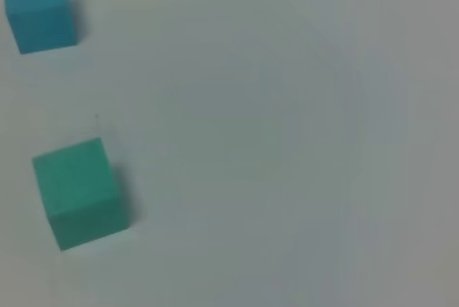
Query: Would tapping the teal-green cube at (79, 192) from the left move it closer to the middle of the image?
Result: yes
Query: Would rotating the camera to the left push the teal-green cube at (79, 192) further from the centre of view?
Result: no
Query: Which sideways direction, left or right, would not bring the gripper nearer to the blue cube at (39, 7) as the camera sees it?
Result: right
